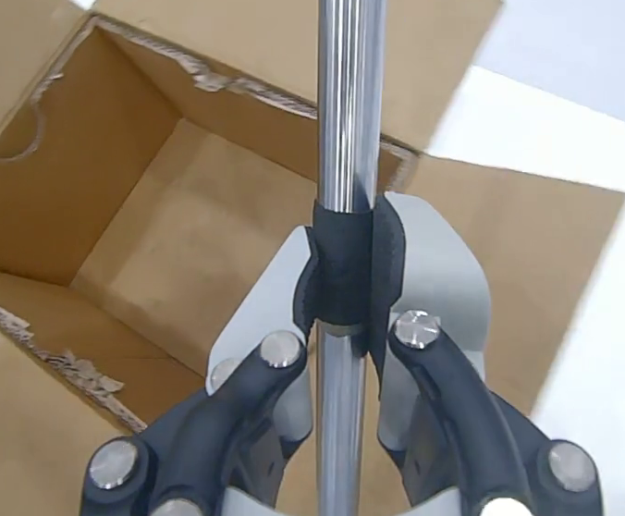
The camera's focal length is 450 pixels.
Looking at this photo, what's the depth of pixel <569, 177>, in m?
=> 0.40m
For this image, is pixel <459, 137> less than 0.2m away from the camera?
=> No
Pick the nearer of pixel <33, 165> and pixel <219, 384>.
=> Pixel <219, 384>
